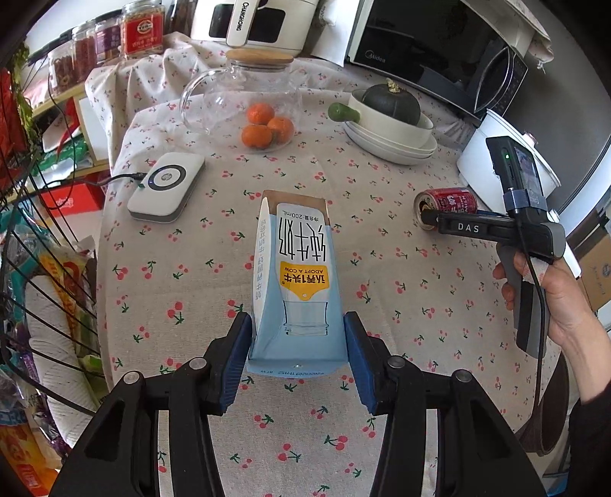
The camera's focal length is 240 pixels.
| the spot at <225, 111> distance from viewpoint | 24 cm |
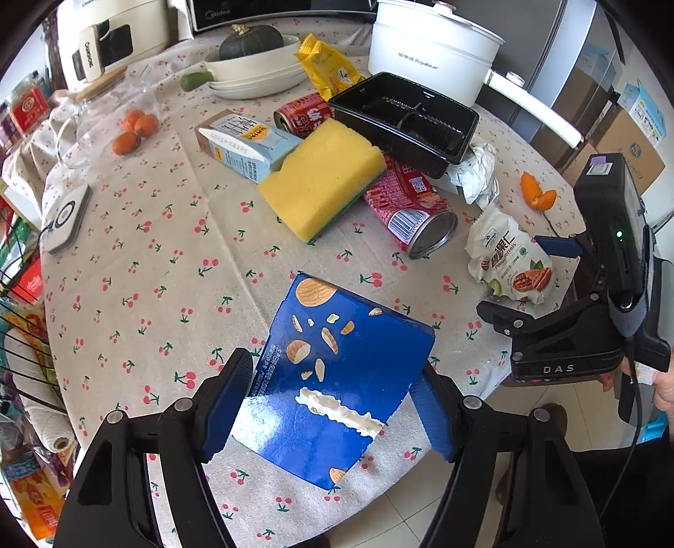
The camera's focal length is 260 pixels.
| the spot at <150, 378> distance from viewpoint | 15 cm |
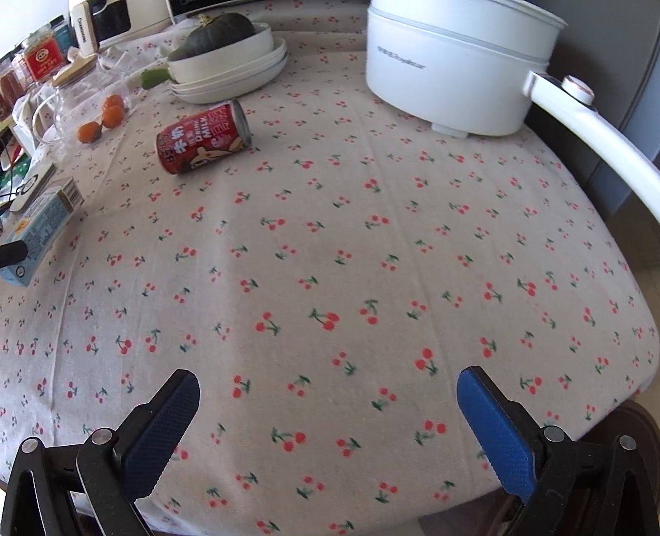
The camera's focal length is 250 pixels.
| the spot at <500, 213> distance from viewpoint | 21 cm |
